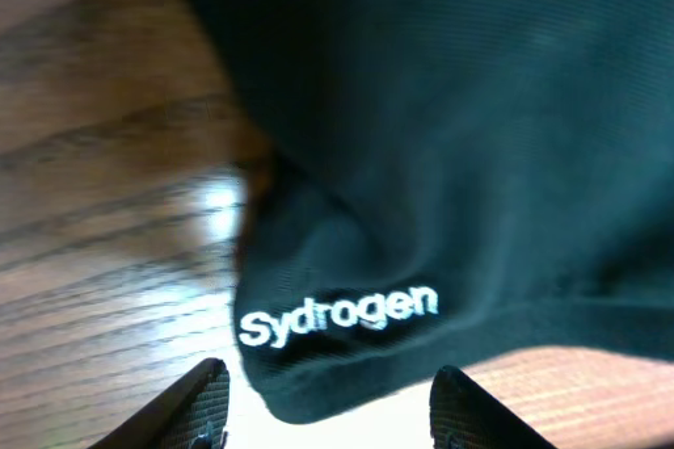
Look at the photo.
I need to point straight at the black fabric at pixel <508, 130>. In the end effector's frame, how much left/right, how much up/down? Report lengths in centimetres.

It's 4.0 centimetres to the right and 5.0 centimetres up in the gripper's frame.

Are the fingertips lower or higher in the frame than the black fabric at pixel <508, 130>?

In the frame, the fingertips appear lower than the black fabric at pixel <508, 130>.

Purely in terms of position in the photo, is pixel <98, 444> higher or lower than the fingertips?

In the photo, pixel <98, 444> appears lower than the fingertips.

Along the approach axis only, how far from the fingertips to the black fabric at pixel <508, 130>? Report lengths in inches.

Around 1.0 inches forward.

